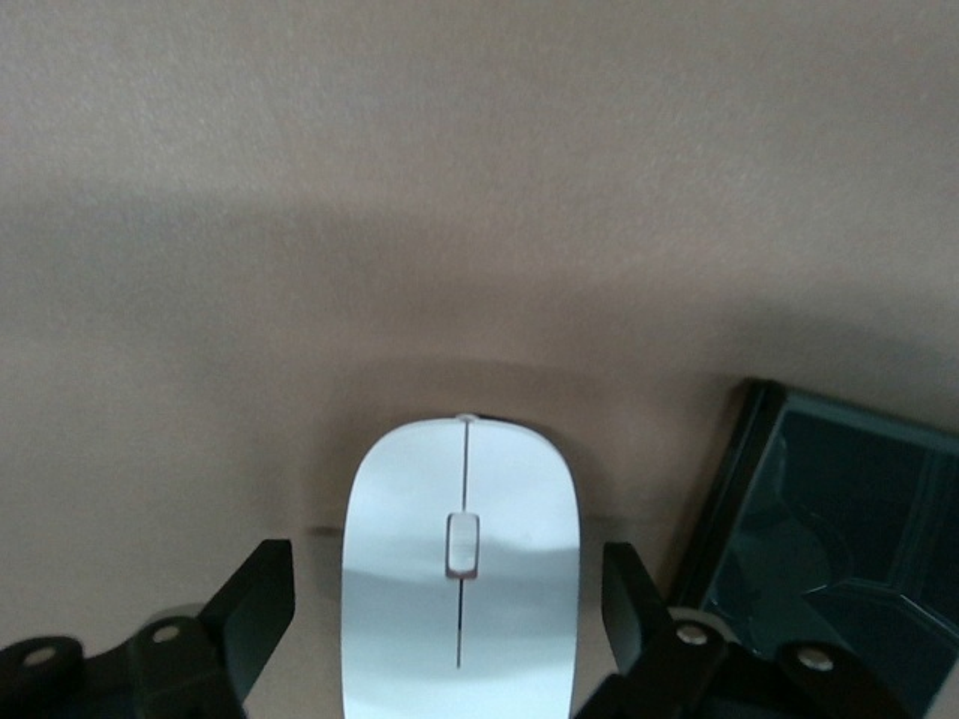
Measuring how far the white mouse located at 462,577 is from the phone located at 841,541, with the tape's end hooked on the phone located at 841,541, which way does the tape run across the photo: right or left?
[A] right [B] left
B
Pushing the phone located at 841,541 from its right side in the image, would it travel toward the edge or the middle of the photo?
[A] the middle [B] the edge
A
